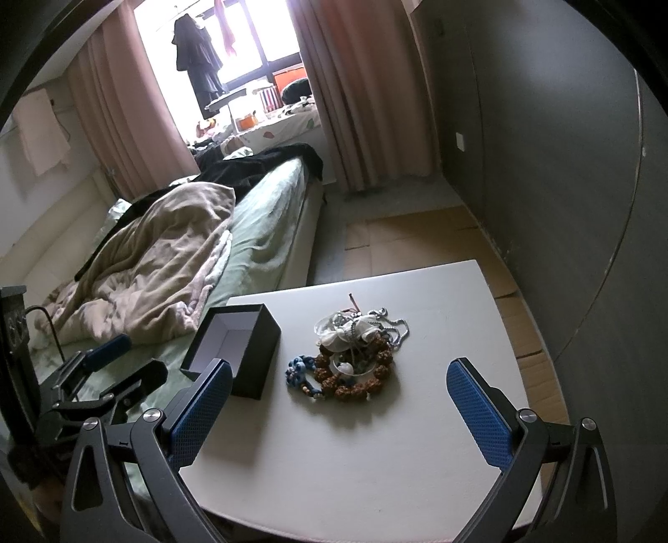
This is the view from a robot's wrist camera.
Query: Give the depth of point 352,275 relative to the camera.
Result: Maybe 108.2 cm.
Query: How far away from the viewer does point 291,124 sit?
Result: Maybe 139.2 cm.
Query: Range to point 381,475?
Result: Around 19.5 cm.
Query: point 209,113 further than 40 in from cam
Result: Yes
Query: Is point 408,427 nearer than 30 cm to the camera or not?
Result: Yes
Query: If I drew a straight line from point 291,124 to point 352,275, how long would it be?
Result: The distance is about 110.2 cm.
